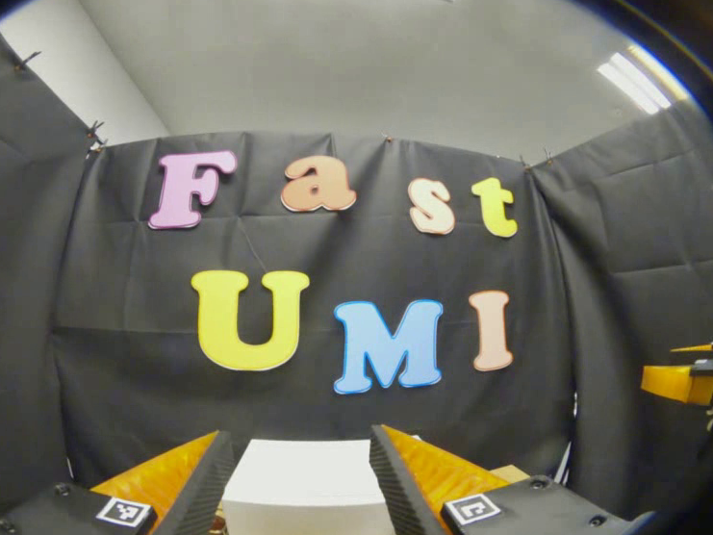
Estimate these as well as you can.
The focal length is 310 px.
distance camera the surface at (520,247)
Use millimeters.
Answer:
About 1222mm from the camera.
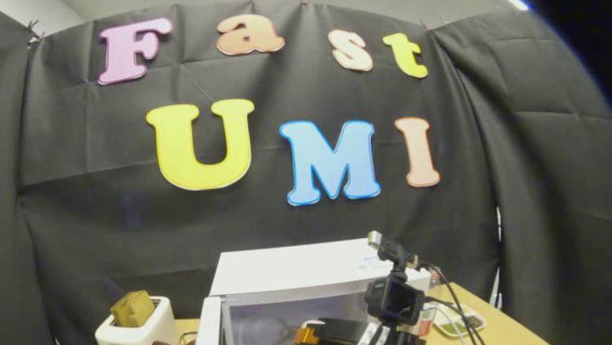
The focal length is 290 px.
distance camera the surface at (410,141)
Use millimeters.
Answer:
About 1147mm from the camera.
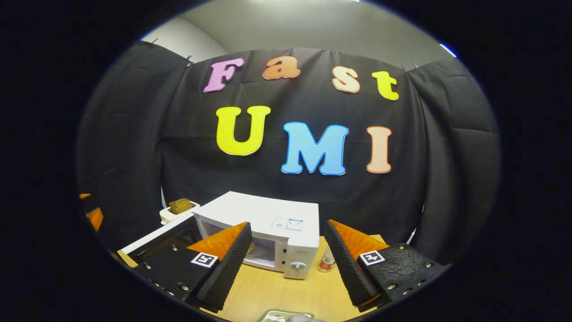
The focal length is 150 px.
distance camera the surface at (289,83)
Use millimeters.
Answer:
About 706mm from the camera.
